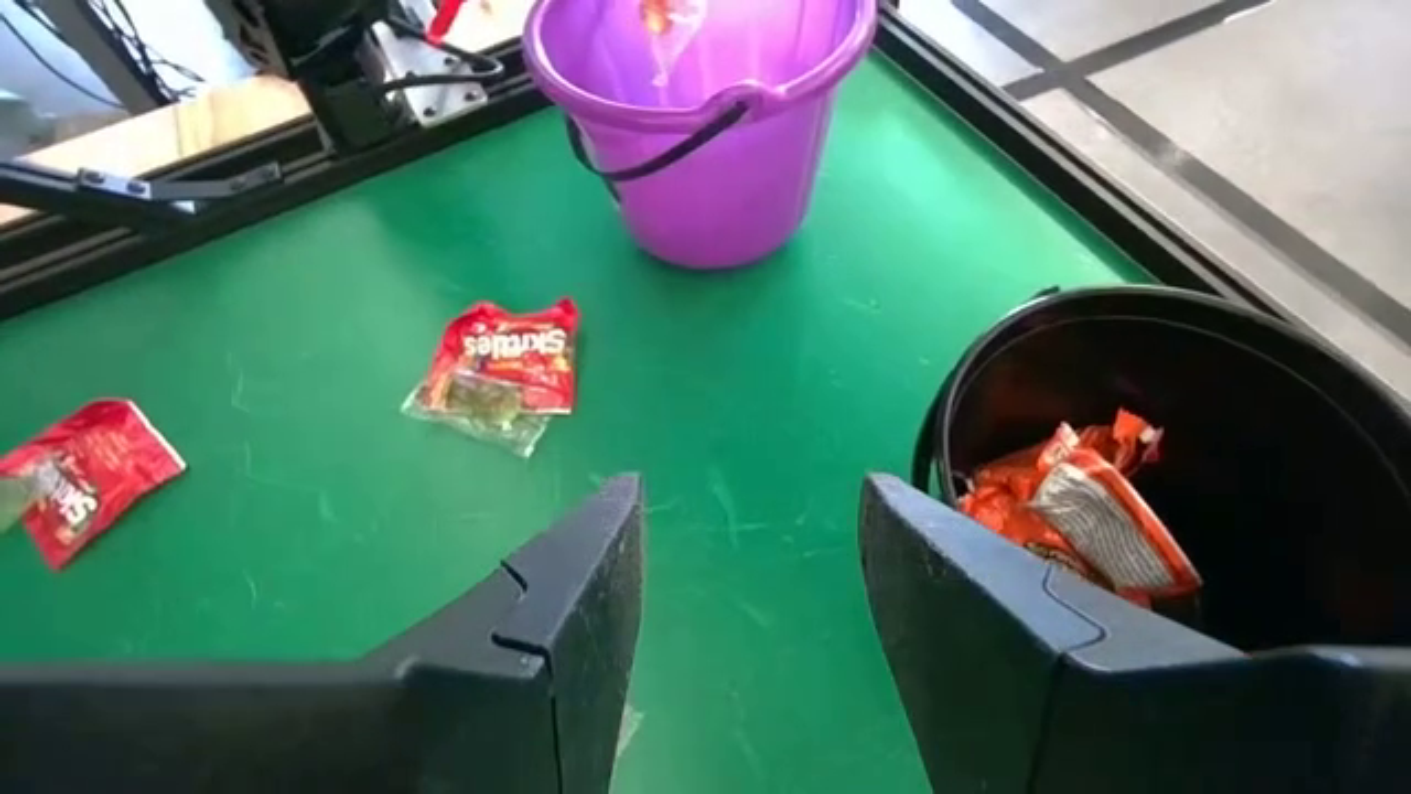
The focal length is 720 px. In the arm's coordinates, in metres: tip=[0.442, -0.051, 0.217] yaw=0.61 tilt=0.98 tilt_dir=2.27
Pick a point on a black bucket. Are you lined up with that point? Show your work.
Black bucket: pixel (1275, 495)
Where the gripper would land if lowered straight down: (798, 753)
Offset right in the picture: about 0.180 m
Offset up in the picture: about 0.072 m
Picture right, in the arm's axes = (cos(yaw), sin(yaw)) = (cos(0.61), sin(0.61)) = (0.820, 0.573)
Picture up, in the arm's axes = (-sin(yaw), cos(yaw)) = (-0.573, 0.820)
Move = offset right * picture right + offset up * picture up = 0.180 * (0.820, 0.573) + 0.072 * (-0.573, 0.820) = (0.106, 0.162) m
Goal = tip + move = (0.442, -0.051) + (0.106, 0.162) = (0.548, 0.111) m
Distance to move = sqrt(0.106^2 + 0.162^2) = 0.194 m
Lined up (within 0.02 m)? 0.194 >= 0.02, so no
